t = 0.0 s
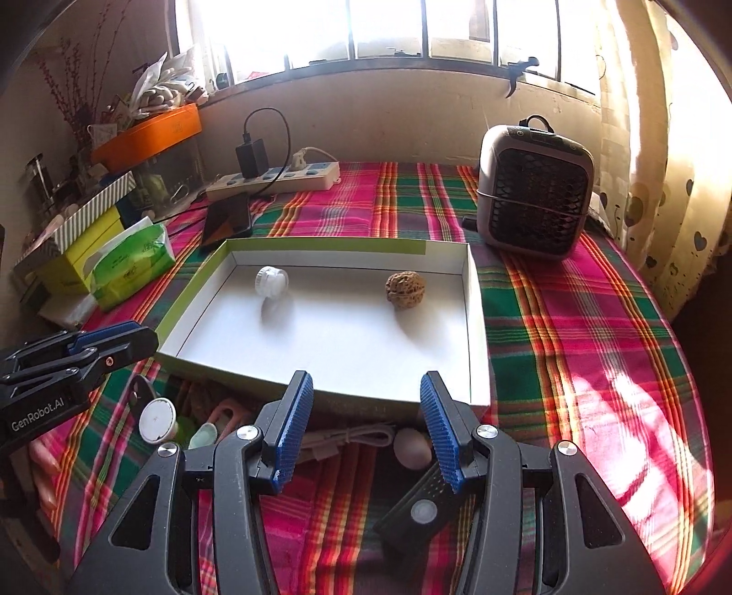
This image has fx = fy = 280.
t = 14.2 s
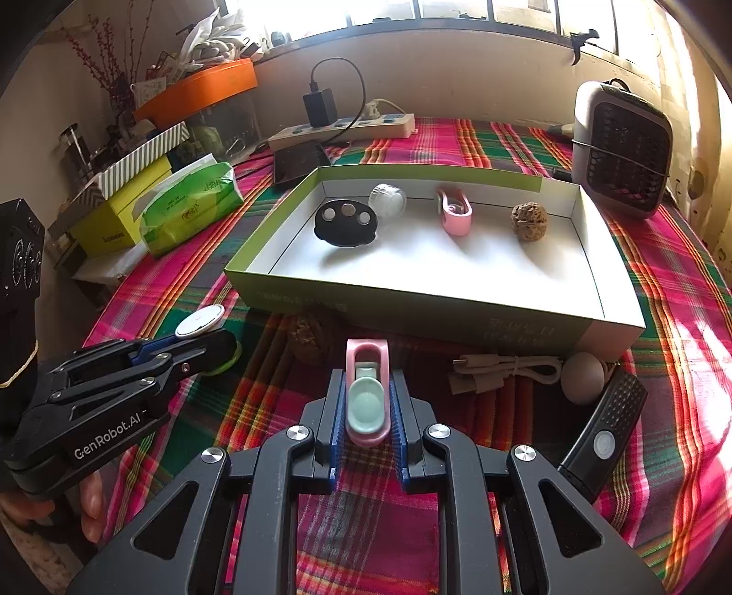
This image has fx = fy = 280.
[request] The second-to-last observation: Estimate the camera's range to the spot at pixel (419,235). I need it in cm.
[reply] 30.2 cm
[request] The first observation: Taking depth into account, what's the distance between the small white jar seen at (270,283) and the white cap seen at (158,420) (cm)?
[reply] 14.3 cm
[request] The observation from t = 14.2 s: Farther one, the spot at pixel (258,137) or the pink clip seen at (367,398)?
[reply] The spot at pixel (258,137)
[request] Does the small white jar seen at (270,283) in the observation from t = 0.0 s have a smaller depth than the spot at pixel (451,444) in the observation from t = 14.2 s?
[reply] Nope
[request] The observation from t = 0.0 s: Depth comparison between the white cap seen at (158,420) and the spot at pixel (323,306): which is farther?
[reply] The spot at pixel (323,306)
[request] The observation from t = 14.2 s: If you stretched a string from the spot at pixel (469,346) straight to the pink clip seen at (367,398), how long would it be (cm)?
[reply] 6.5 cm
